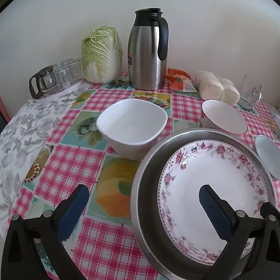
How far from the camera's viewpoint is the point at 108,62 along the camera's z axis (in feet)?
1.211

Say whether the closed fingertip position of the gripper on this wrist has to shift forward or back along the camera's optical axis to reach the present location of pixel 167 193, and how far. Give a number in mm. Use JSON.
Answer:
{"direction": "forward", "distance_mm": 20}

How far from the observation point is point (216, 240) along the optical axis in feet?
0.351

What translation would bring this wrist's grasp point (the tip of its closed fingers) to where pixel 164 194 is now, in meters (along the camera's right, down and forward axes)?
(0.025, 0.020, 0.013)

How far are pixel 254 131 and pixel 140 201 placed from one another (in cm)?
38.5

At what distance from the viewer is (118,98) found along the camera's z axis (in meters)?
0.366

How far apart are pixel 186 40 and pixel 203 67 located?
0.470 ft

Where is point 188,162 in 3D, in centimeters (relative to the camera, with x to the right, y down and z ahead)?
(7.1, 3.2, 18.3)

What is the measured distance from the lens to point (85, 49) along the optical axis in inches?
12.68

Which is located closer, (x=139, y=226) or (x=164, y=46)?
(x=139, y=226)

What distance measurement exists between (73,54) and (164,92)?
0.499 meters

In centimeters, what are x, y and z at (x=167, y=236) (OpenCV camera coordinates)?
(2.6, 9.4, 10.2)

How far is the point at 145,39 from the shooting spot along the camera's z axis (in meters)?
0.295

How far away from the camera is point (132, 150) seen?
0.197m

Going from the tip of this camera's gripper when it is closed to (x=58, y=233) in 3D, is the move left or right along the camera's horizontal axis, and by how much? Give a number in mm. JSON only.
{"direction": "left", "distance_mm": 50}

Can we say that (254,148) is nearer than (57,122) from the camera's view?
Yes

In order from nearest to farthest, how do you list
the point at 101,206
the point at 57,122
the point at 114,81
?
the point at 101,206 < the point at 57,122 < the point at 114,81

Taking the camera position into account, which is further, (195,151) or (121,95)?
(121,95)

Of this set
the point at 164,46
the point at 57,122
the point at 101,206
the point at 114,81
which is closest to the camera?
the point at 101,206

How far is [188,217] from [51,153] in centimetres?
28.5

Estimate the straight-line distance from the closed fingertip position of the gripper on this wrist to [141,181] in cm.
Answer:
1.6

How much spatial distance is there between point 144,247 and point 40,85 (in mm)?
611

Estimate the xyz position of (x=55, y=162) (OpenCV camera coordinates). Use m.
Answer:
(-0.172, 0.044, 0.228)

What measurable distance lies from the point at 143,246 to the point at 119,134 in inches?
8.36

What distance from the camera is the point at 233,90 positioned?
317 millimetres

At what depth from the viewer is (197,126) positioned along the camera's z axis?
294 mm

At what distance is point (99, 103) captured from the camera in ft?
1.160
